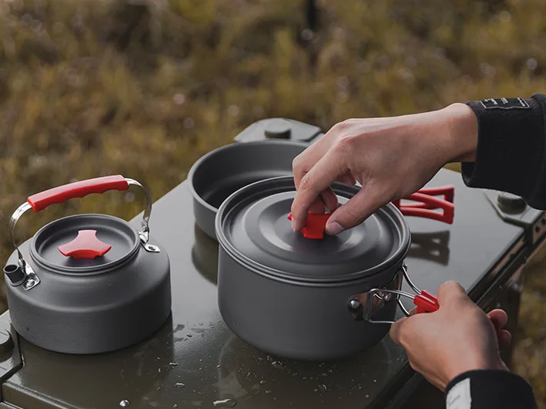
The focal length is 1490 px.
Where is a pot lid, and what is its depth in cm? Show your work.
Position in the image: (298, 253)
Edges: (216, 222), (406, 251)
Span in pixels = √((406 - 216)² + (251 - 222)²) = 192 px
True span ≈ 17.3 cm
Distance from the camera = focal length × true span / span in pixels = 1490 × 17.3 / 192 = 134.3 cm
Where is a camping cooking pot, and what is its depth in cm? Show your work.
Position in the image: (309, 275)
Edges: (219, 248), (435, 309)
Span in pixels = √((435 - 219)² + (309 - 248)²) = 224 px
True span ≈ 20.0 cm
Distance from the camera = focal length × true span / span in pixels = 1490 × 20.0 / 224 = 133.0 cm
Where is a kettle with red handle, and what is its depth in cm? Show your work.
Position in the image: (87, 275)
Edges: (52, 189), (117, 348)
Span in pixels = √((117 - 52)² + (348 - 189)²) = 172 px
True span ≈ 15.5 cm
Distance from the camera = focal length × true span / span in pixels = 1490 × 15.5 / 172 = 134.3 cm
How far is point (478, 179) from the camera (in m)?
1.37
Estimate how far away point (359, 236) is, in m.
1.35
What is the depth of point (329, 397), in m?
1.33
